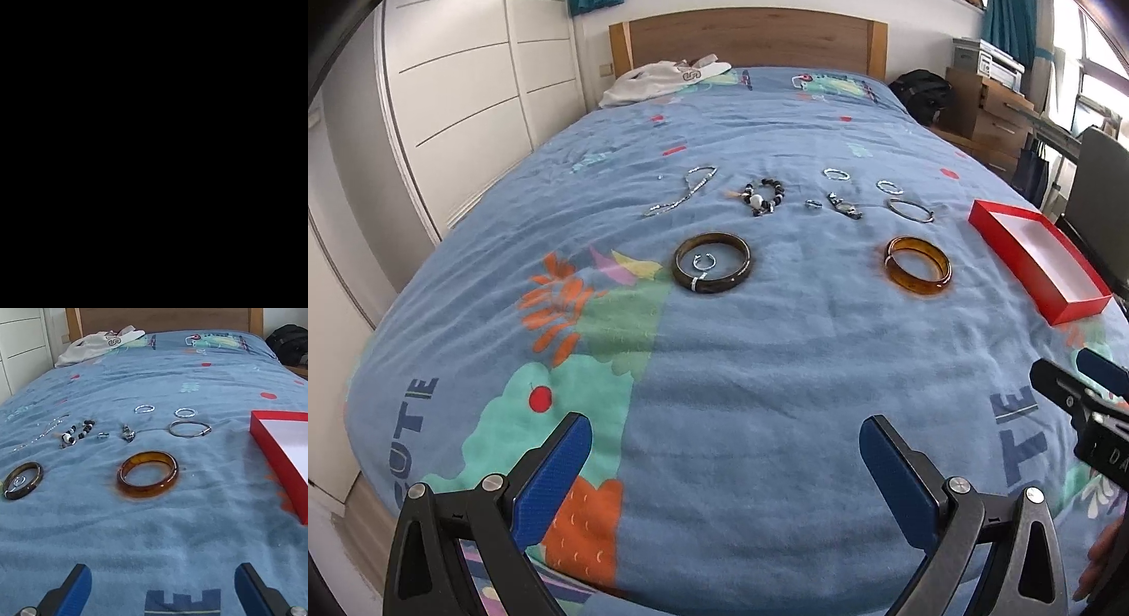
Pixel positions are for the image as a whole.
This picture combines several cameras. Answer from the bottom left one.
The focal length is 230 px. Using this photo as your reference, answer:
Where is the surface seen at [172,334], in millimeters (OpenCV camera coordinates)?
(113, -867, 1370)

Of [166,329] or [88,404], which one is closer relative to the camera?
[88,404]

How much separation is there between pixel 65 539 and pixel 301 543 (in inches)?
9.55

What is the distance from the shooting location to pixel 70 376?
3.063 ft

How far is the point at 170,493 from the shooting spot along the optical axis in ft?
0.827

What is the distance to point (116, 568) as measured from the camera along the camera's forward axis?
0.186 meters

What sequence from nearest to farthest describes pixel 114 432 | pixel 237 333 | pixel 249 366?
1. pixel 114 432
2. pixel 249 366
3. pixel 237 333

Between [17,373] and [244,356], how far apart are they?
1537 millimetres

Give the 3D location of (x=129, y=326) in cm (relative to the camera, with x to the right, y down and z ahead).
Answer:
(-16.9, -93.9, 137.1)

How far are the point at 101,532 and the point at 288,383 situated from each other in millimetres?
728

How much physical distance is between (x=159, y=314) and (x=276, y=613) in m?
1.931

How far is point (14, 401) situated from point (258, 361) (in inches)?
43.94

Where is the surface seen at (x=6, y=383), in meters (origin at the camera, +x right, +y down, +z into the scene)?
(-1.035, -0.616, 1.329)

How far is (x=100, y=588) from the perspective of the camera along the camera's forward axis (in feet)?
0.561

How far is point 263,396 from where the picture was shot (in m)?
0.514

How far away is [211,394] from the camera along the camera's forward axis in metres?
0.523

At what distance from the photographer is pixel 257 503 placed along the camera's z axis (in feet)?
0.732

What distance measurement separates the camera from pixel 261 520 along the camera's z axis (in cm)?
20.6

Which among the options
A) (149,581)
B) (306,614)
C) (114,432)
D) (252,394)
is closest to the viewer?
(306,614)

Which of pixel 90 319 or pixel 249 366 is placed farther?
pixel 90 319

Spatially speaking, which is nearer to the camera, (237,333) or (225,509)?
(225,509)

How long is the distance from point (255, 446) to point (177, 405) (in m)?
0.209

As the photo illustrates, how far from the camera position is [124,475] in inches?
11.31
